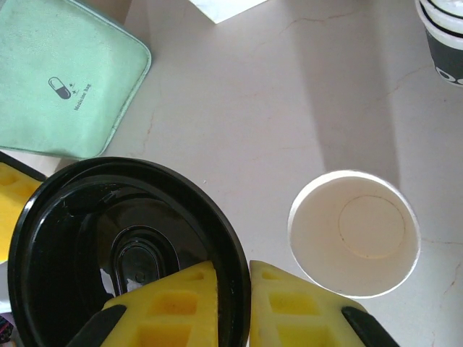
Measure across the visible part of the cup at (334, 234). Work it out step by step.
True size ≈ 8.6 cm
Edges: (289, 234), (419, 234)
Size in pixels = 419 - 289 = 130 px
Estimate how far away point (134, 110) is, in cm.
53.8
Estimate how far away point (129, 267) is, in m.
0.112
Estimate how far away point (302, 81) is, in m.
0.348
